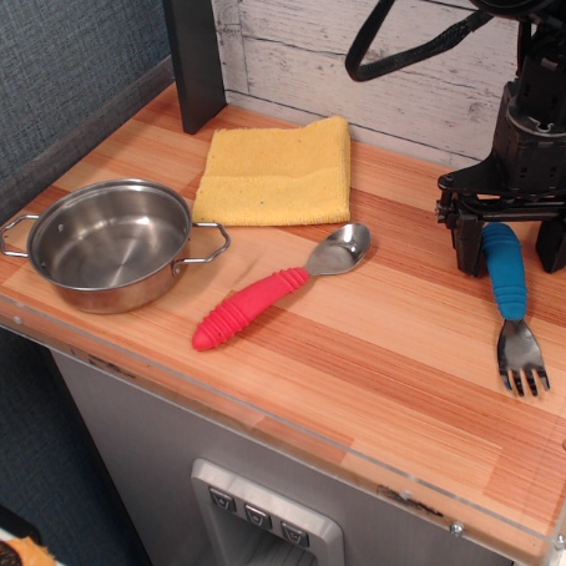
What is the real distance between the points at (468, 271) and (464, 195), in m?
0.053
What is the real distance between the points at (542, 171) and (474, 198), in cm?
4.2
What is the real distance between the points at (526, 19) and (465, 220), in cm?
11.4
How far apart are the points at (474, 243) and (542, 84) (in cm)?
10.5
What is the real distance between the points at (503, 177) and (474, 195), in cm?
1.9
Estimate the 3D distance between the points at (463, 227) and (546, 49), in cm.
10.8
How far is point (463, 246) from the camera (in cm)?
44.7
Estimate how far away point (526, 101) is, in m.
0.391
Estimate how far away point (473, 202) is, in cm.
43.4
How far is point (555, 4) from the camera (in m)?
0.316
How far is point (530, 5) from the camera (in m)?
0.288
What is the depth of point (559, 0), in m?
0.317
